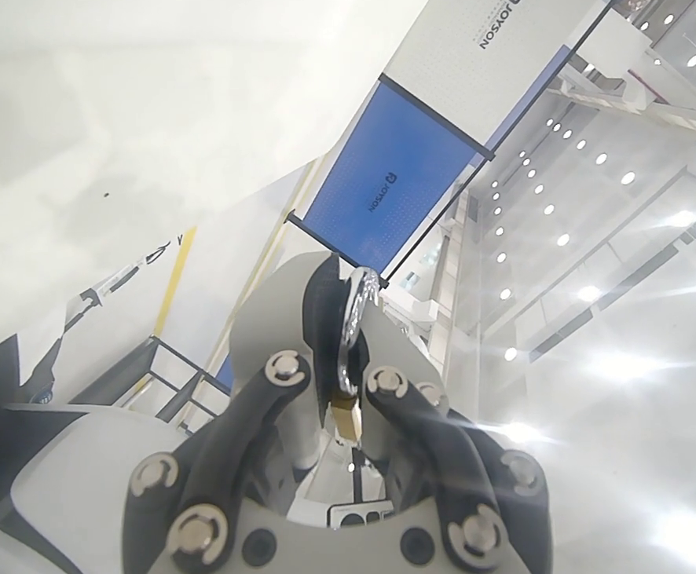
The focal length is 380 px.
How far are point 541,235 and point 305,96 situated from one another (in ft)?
24.16

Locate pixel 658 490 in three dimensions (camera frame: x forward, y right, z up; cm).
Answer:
(376.2, 331.6, -217.3)

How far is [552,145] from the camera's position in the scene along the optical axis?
769.0 cm

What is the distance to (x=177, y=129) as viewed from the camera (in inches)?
9.12

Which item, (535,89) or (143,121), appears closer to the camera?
(143,121)

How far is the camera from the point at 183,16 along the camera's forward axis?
16.7 centimetres

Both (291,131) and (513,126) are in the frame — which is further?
(513,126)

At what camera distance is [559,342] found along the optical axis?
18.304 ft

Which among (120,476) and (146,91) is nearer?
(146,91)

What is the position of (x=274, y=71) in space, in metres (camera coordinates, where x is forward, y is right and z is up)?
(0.289, -0.057, 0.167)

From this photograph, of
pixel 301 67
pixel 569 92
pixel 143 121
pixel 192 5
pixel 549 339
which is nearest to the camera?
pixel 192 5

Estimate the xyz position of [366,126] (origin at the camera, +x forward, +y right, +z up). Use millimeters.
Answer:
(3029, 149, 1294)

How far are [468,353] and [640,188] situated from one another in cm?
380.0

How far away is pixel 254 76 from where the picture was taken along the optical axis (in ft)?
0.88

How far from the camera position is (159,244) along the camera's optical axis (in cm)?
32.9

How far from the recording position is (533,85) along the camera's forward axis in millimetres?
2519

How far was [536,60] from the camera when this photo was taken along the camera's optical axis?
2438 millimetres

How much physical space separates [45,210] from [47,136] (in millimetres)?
44

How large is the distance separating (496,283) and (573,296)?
168.3cm

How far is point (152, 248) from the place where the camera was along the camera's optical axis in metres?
0.32

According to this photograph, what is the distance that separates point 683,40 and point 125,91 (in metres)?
8.08

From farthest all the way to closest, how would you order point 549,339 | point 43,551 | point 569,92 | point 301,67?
point 569,92 > point 549,339 > point 43,551 > point 301,67

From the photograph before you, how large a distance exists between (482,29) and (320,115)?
2.65m
